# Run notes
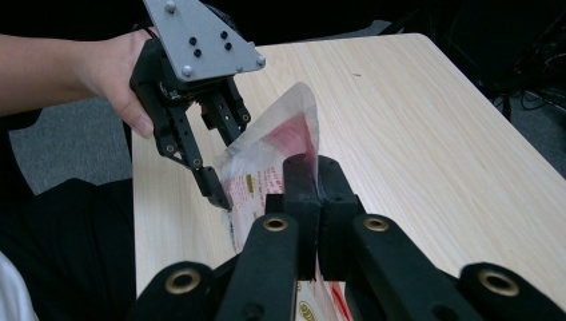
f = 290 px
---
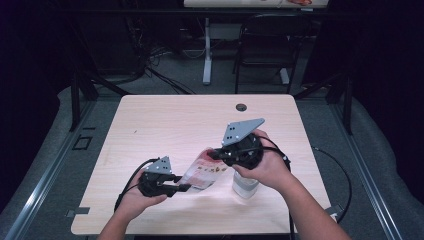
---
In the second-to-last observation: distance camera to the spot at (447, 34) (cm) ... 134.4
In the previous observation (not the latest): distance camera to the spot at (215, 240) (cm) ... 32.7
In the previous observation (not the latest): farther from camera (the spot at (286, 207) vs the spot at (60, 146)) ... spot at (60, 146)
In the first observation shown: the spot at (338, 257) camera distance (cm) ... 8.0
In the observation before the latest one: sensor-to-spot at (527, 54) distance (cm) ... 129.9
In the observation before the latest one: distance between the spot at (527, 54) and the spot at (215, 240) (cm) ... 163.7
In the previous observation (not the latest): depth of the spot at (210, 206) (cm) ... 34.9
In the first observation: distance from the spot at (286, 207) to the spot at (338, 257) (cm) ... 2.0
